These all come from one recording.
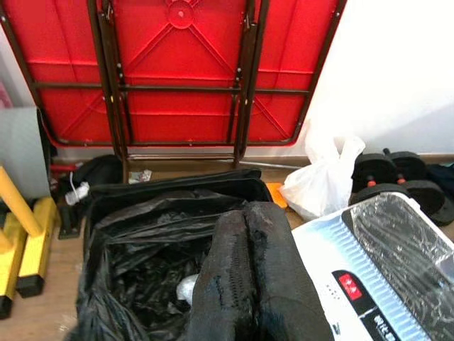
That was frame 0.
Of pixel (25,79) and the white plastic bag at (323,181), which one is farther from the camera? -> The white plastic bag at (323,181)
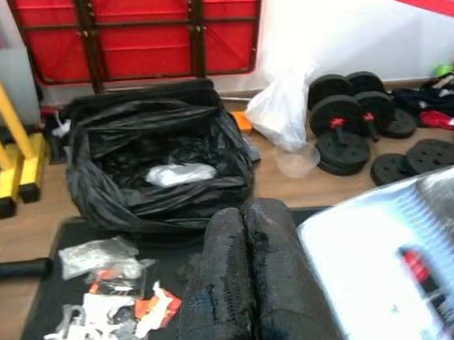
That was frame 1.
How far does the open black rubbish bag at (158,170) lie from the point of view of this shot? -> 1.038 metres
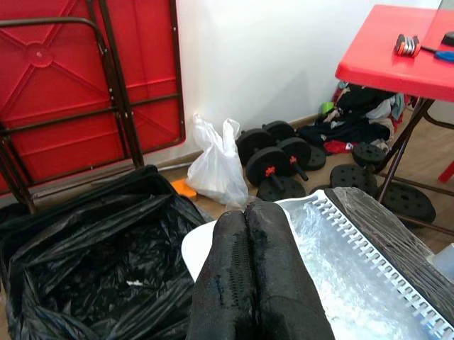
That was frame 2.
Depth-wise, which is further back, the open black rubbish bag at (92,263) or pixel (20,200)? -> Pixel (20,200)
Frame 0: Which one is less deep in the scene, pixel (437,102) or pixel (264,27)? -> Pixel (264,27)
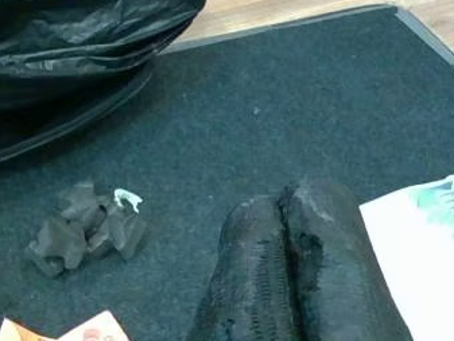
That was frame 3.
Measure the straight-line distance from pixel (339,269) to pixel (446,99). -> 0.637 metres
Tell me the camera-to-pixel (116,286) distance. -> 0.461 metres
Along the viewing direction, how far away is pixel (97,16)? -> 0.480 metres
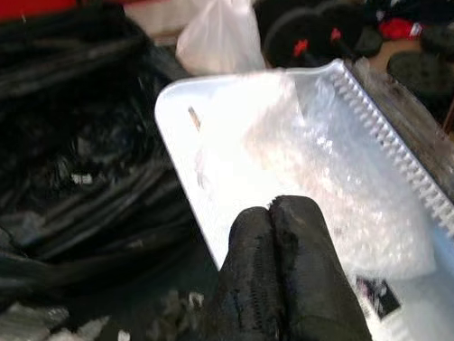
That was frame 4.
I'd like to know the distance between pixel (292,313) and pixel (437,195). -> 0.218 metres
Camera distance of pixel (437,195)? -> 0.237 metres
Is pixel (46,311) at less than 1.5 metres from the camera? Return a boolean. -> True
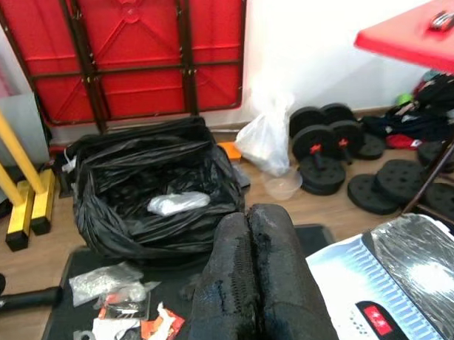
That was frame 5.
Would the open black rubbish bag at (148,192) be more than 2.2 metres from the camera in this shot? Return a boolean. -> False
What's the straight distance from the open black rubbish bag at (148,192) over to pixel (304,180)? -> 0.648 metres
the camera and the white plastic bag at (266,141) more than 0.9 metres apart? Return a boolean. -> True
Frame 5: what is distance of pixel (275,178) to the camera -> 1.349 metres
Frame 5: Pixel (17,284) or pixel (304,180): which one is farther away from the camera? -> Pixel (304,180)
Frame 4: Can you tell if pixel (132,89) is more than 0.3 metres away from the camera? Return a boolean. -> True
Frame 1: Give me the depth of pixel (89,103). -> 1.054 metres
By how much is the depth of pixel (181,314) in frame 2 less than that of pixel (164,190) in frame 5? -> 0.368 metres
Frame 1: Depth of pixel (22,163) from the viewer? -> 1.249 metres
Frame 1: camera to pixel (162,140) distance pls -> 1.144 metres
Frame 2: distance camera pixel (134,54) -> 0.974 metres
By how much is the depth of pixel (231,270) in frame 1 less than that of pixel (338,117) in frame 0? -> 1.096 metres
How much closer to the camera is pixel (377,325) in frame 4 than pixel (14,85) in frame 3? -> 0.205 metres
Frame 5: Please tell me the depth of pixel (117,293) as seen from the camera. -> 0.930 metres
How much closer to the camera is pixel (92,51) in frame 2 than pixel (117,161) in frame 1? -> 0.163 metres
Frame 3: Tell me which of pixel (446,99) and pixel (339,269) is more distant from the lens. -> Pixel (446,99)
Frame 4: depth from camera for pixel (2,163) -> 0.669 metres
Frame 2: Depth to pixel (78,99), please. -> 0.955 metres
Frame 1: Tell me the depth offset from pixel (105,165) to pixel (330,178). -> 0.242 metres
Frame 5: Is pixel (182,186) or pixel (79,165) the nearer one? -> Pixel (79,165)
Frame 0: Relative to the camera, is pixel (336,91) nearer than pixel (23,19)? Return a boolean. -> False
